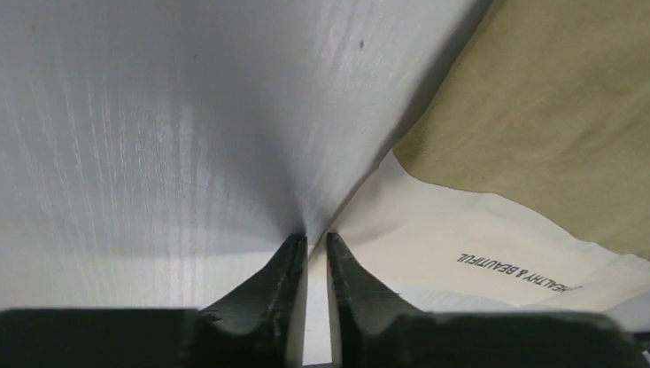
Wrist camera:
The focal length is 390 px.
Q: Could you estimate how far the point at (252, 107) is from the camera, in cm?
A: 10 centimeters.
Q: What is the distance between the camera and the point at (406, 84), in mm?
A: About 106 millimeters.
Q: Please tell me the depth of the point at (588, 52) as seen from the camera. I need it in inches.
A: It's about 4 inches away.
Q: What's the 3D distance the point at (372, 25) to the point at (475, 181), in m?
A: I'd say 0.07 meters.
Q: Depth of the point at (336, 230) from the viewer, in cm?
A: About 15 centimeters from the camera.
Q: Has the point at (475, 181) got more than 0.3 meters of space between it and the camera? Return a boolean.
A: false
